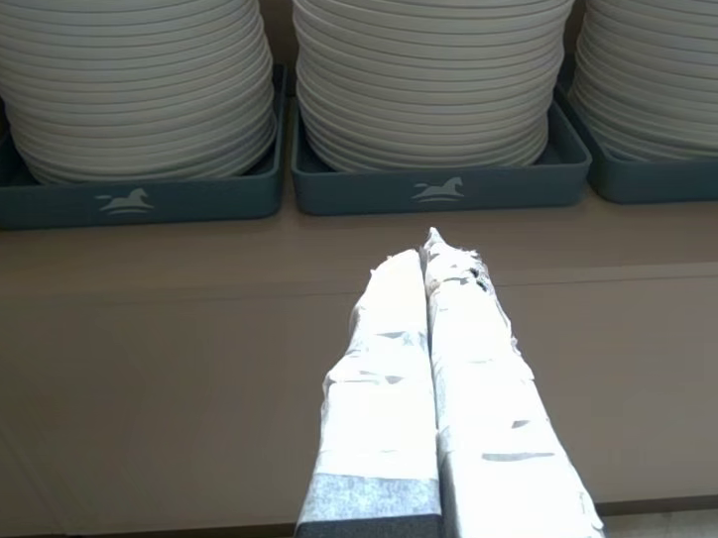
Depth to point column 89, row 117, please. 49.7 cm, roughly.
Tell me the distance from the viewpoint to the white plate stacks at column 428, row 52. I'd estimate 47.5 cm.
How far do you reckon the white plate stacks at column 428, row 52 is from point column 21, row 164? That's roughly 38.1 cm.
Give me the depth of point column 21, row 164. I'd estimate 58.8 cm.
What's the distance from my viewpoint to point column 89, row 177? Maybe 53.0 cm.
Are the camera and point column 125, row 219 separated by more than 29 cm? Yes.
